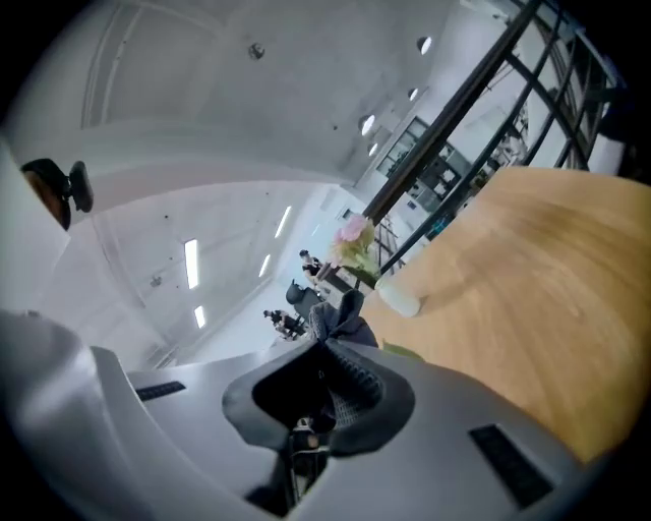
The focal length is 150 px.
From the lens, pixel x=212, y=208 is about 263 cm away.
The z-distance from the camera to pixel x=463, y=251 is 31 cm.
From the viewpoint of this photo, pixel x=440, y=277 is 35 cm away.
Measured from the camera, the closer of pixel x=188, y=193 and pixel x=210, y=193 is pixel x=188, y=193.
